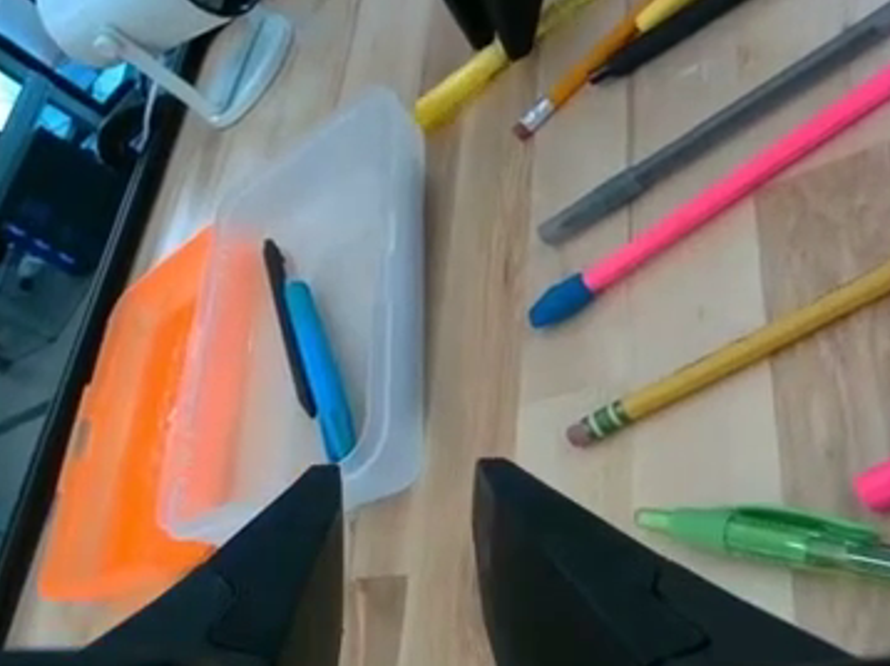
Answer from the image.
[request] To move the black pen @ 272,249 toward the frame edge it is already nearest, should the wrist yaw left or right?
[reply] right
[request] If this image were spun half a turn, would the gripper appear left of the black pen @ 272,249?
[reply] yes
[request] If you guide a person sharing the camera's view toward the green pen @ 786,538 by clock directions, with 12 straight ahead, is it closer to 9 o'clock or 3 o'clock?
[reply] 3 o'clock
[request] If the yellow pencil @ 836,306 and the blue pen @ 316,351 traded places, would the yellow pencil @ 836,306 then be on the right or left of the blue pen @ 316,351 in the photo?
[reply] left
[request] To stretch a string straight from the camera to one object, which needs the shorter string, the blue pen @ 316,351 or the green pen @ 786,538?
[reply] the green pen
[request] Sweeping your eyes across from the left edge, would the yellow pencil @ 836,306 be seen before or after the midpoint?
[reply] after
